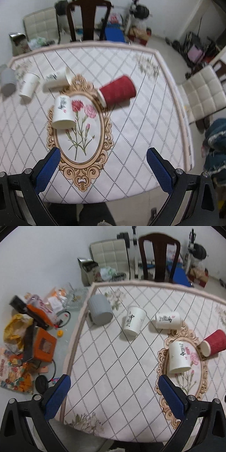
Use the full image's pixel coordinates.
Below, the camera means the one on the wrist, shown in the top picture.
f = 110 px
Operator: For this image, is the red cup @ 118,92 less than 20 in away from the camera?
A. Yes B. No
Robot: A. Yes
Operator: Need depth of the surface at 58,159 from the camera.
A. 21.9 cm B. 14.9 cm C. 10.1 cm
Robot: C. 10.1 cm
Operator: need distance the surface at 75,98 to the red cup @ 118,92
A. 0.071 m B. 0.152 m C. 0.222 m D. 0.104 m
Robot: B. 0.152 m
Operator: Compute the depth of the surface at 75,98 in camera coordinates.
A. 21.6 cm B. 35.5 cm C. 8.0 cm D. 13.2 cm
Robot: B. 35.5 cm
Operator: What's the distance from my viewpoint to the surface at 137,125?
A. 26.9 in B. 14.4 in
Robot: B. 14.4 in
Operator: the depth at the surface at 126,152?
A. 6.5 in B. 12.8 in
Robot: B. 12.8 in
